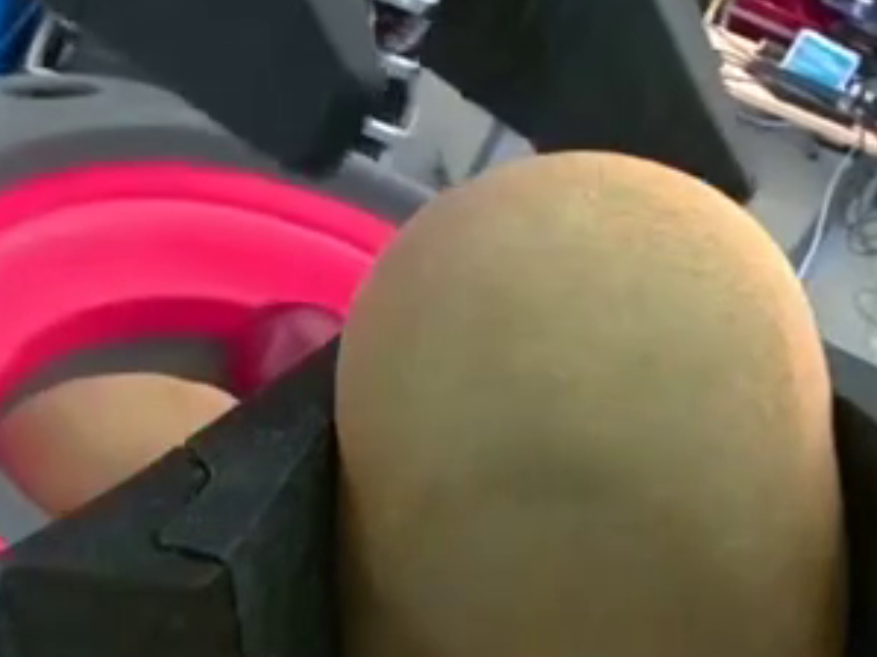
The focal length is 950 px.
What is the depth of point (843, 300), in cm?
363.5
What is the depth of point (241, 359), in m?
0.29
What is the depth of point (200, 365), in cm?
29.5
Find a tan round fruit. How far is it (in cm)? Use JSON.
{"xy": [593, 523], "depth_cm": 7.4}
